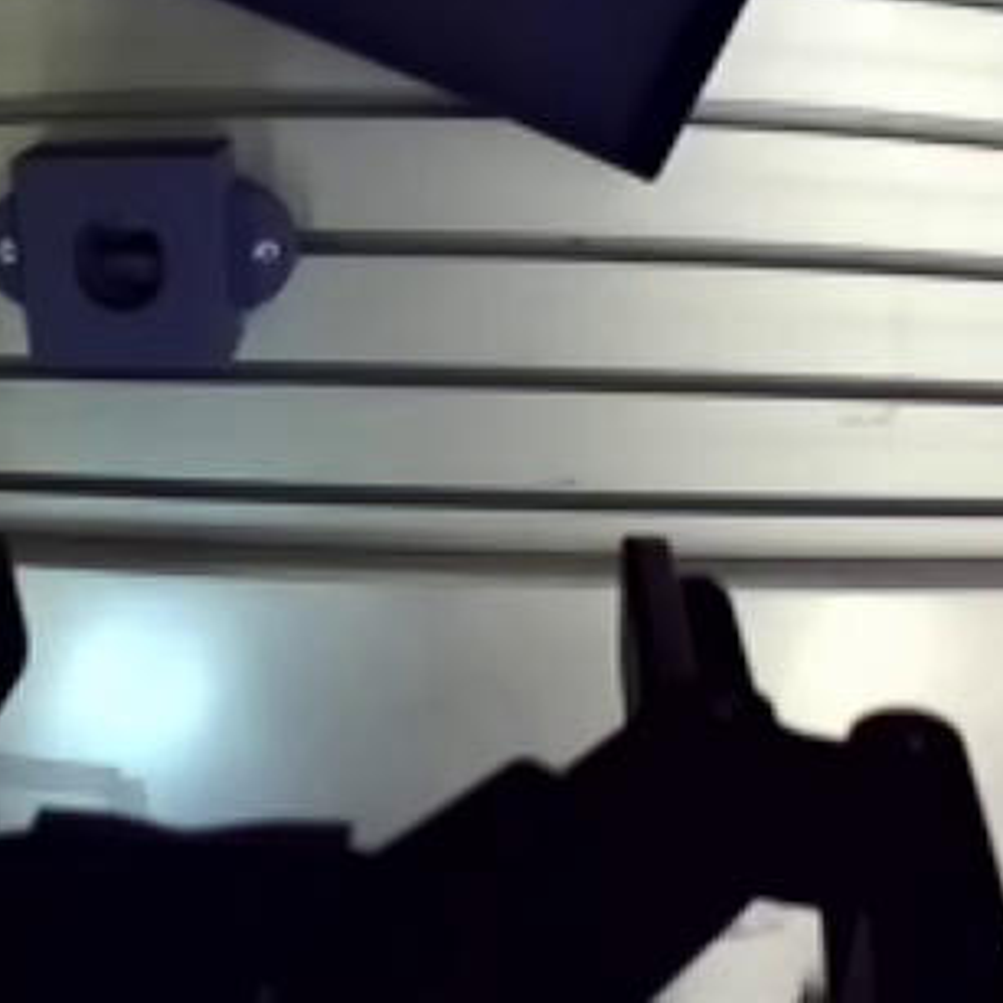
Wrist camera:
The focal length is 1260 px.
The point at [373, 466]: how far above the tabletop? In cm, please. 0.0 centimetres
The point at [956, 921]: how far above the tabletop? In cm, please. 35.6 centimetres
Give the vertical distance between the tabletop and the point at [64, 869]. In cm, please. 35.4 centimetres
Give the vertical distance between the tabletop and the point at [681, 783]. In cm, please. 33.5 centimetres
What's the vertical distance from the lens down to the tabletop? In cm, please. 42.4 centimetres
